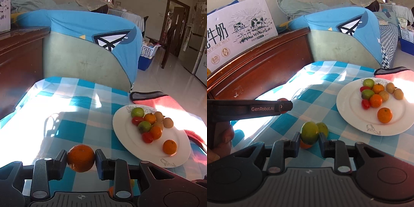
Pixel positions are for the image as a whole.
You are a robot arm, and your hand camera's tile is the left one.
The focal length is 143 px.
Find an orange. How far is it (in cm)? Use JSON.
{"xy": [80, 157], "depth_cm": 13.3}
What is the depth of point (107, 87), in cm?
44.7
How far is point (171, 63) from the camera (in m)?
2.48
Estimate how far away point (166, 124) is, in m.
0.32
